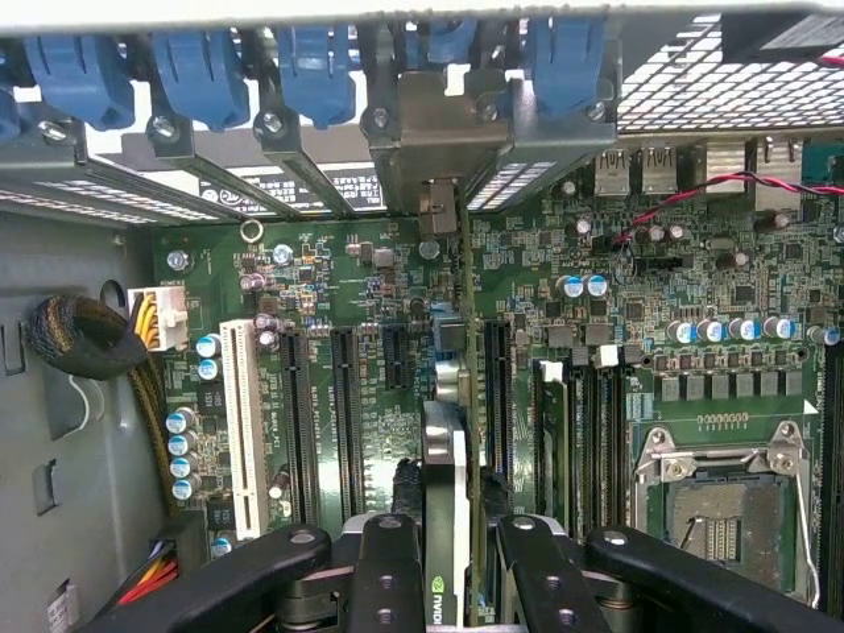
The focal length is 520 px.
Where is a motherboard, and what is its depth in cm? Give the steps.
Location: (652, 368)
Edge pixels: (192, 345), (825, 395)
Size in pixels = sqrt((825 - 192)**2 + (395 - 345)**2) = 635 px
Real size ~ 26.3 cm
Distance = focal length * real size / size in pixels = 520 * 26.3 / 635 = 21.5 cm
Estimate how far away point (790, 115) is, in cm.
15.9
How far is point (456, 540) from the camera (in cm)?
12.9
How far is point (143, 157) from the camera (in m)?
0.11
